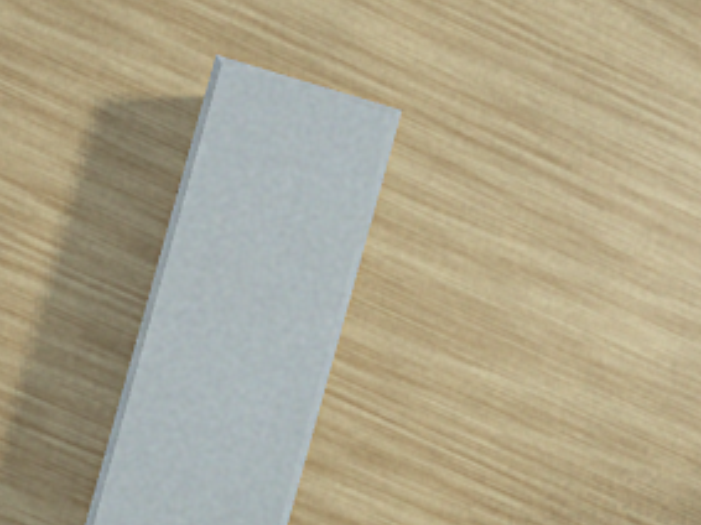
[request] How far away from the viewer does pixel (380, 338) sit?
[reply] 197 millimeters
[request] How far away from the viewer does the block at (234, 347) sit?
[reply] 156 millimeters
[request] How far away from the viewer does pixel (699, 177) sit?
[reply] 205 millimeters
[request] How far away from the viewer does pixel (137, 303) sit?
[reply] 191 millimeters
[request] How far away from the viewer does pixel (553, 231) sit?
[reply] 201 millimeters
